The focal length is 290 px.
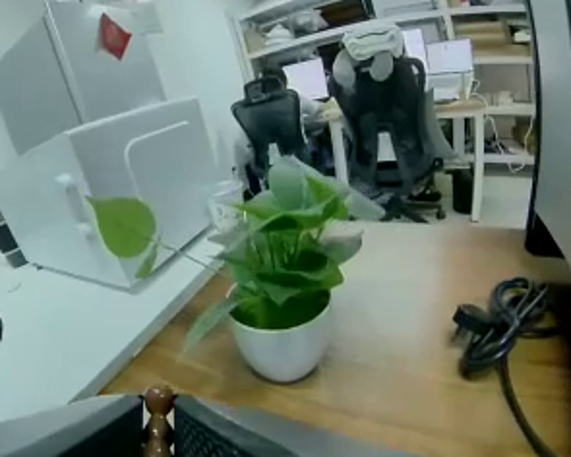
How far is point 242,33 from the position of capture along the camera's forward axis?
9.529 ft

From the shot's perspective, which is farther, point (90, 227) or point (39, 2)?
point (39, 2)

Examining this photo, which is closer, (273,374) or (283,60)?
(273,374)

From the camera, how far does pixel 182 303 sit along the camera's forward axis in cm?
39.6

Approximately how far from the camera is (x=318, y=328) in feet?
0.803

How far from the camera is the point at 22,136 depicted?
87.9 cm

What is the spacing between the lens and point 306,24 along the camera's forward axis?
3531 mm

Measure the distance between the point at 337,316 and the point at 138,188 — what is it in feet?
1.059

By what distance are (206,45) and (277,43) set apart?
3.083 feet

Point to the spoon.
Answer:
(157, 432)

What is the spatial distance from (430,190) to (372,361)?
231.0 cm

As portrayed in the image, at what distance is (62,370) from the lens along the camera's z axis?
25.1cm

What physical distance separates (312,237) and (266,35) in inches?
133.48

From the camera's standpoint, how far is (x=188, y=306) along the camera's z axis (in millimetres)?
396

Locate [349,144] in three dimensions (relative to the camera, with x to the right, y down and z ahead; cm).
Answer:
(41.8, -52.8, 196.2)

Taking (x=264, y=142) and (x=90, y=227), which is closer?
(x=90, y=227)

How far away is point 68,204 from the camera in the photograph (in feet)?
1.102

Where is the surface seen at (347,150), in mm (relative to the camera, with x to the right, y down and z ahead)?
(444, -541, 2162)
